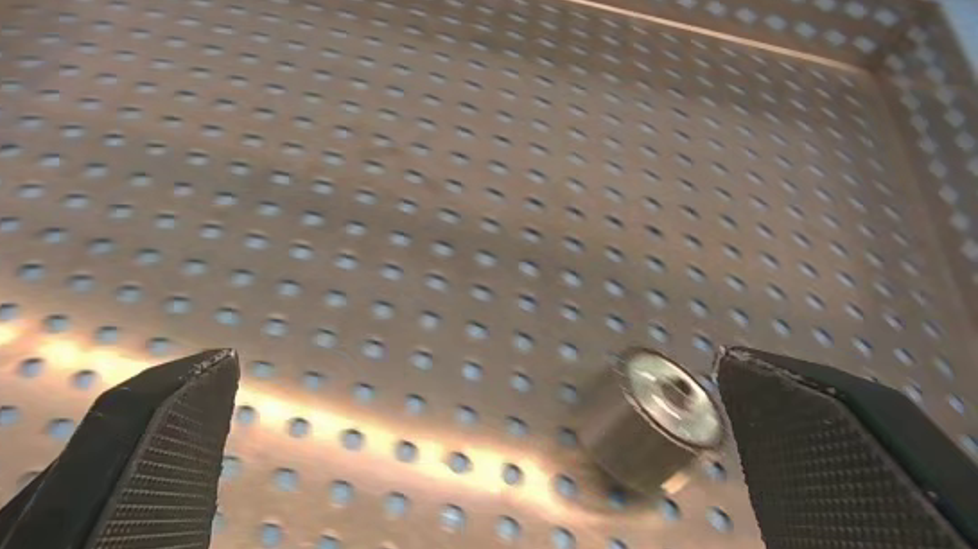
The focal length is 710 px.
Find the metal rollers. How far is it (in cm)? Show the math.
Position in the image: (645, 418)
Opposite edges: (591, 467), (691, 377)
Size in the image = √((691 − 591)² + (467 − 377)²) = 135 px
Actual size ≈ 4.2 cm
Distance = focal length × actual size ÷ size in the image = 710 × 4.2 ÷ 135 = 22.1 cm
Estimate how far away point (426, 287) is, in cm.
25.7
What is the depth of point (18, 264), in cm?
23.3
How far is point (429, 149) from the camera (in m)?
0.298
